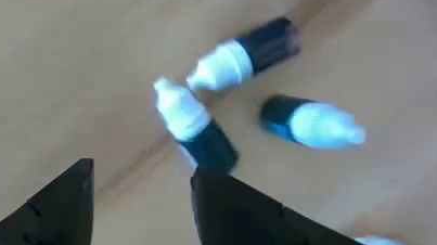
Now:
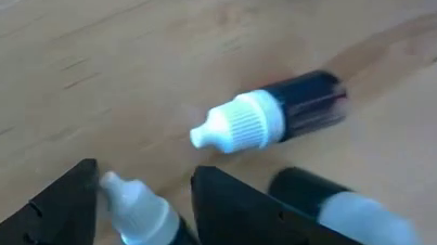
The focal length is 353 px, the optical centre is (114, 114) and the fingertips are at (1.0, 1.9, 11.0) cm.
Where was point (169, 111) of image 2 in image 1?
[169, 67]
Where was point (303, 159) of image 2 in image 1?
[279, 86]
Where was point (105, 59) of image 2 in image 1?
[117, 40]
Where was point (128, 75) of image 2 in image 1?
[135, 47]
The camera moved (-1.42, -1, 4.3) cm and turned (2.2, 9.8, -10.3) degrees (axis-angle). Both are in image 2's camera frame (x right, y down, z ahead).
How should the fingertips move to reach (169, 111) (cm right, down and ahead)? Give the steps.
Match in image 1: (169, 67)
Lens distortion: small
Without the rotation = (169, 67) rotated by (-2.2, -9.8, 10.3) degrees = (115, 86)
Parallax in x = 115 − 169 = -54 px
Pixels from centre = 115 − 114 = 1 px
Depth = (focal length × move right − pixels from centre × move ahead) / parallax = (353 × (-1.42) − 1 × 4.3) / (-54) = (-501.26 − 4.3) / (-54) = -505.56 / (-54) = 9.4 cm
Right of the camera = (x − centre x) × depth / focal length = (169 − 114) × 9.4 / 353 = 1.5 cm
Down from the camera = (y − centre y) × depth / focal length = (111 − 114) × 9.4 / 353 = -0.1 cm
Offset = (right, down, depth) − fingertips = (1.5, -0.1, 9.4) − (1.0, 1.9, 11.0) = (0.5, -2.0, -1.6) cm
Between the fingers? no
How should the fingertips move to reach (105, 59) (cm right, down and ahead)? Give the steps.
Match in image 1: (117, 40)
Lens distortion: small
Without the rotation = (117, 40) rotated by (-2.2, -9.8, 10.3) degrees = (69, 50)
Parallax in x = 69 − 105 = -36 px
Pixels from centre = 69 − 114 = -45 px
Depth = (focal length × move right − pixels from centre × move ahead) / parallax = (353 × (-1.42) − (-45) × 4.3) / (-36) = (-501.26 − (-193.5)) / (-36) = -307.76 / (-36) = 8.5 cm
Right of the camera = (x − centre x) × depth / focal length = (105 − 114) × 8.5 / 353 = -0.2 cm
Down from the camera = (y − centre y) × depth / focal length = (59 − 114) × 8.5 / 353 = -1.3 cm
Offset = (right, down, depth) − fingertips = (-0.2, -1.3, 8.5) − (1.0, 1.9, 11.0) = (-1.2, -3.2, -2.5) cm
Between the fingers? no
